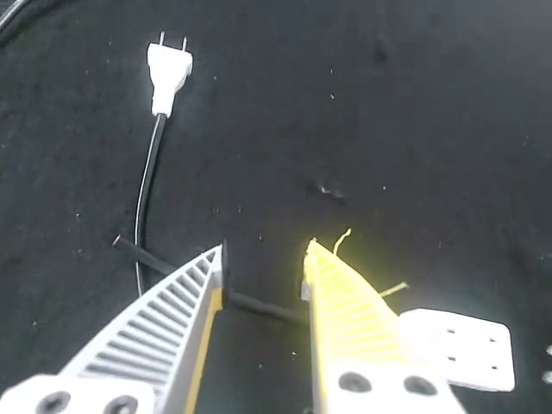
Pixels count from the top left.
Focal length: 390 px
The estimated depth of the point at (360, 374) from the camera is 3.0 inches.
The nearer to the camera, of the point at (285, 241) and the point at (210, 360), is the point at (210, 360).
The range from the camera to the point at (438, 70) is 11.0 inches.
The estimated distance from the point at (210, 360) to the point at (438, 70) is 9.6 inches.
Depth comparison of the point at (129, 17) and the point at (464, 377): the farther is the point at (129, 17).
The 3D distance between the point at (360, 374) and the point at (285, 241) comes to 4.7 inches.
